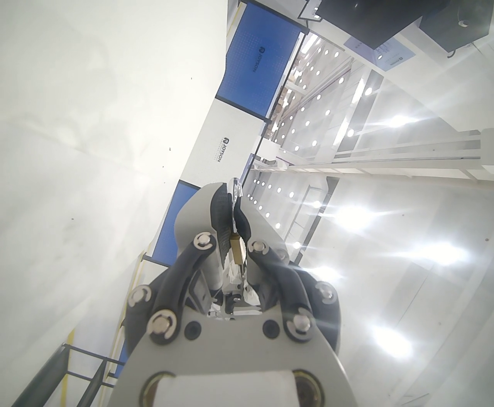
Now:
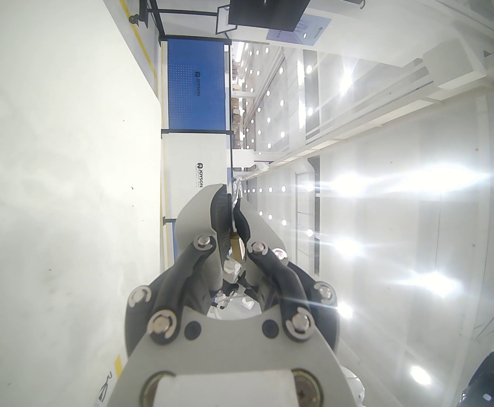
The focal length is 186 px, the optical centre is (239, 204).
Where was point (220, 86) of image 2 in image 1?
[278, 70]
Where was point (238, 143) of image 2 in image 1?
[268, 133]
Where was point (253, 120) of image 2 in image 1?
[293, 116]
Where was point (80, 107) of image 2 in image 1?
[162, 52]
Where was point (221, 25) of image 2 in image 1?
[307, 12]
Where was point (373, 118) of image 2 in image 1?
[406, 167]
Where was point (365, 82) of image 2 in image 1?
[416, 129]
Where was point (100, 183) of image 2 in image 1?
[147, 138]
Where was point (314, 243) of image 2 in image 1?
[296, 257]
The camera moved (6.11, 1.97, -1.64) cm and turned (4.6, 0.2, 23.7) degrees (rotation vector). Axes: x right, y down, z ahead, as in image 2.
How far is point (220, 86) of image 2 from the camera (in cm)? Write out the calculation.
In image 1: (278, 70)
Lens distortion: small
With the camera's turn undone = (278, 70) rotated by (-4.6, -0.2, -23.7) degrees = (224, 87)
Parallax in x = 224 - 220 = 4 px, too small to triangulate
Estimated depth ≈ 311.7 cm
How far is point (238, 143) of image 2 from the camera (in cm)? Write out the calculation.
In image 1: (268, 133)
Lens distortion: small
With the camera's turn undone = (268, 133) rotated by (-4.6, -0.2, -23.7) degrees = (239, 144)
Parallax in x = 239 - 238 = 1 px, too small to triangulate
Estimated depth ≈ 735.1 cm
